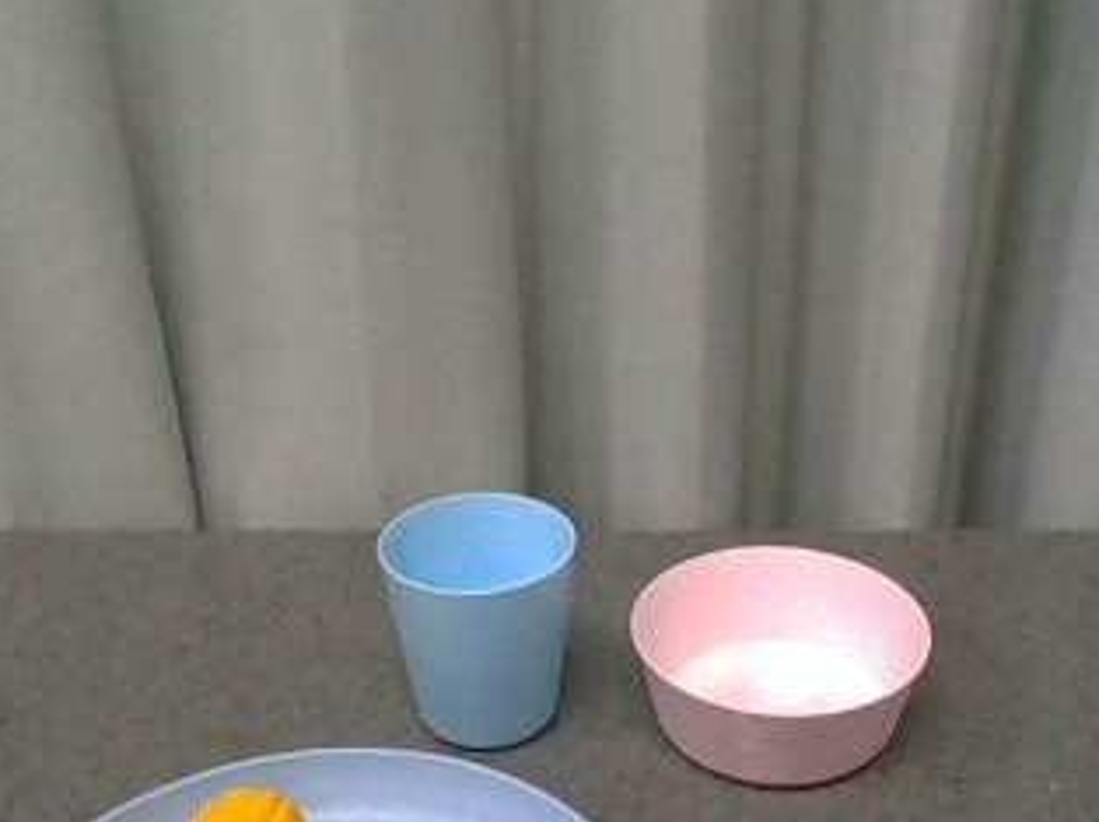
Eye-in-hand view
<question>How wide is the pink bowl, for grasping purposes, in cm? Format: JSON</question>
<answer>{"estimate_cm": 11}</answer>
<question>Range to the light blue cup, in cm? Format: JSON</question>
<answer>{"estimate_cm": 58}</answer>
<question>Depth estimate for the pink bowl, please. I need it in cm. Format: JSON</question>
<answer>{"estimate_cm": 61}</answer>
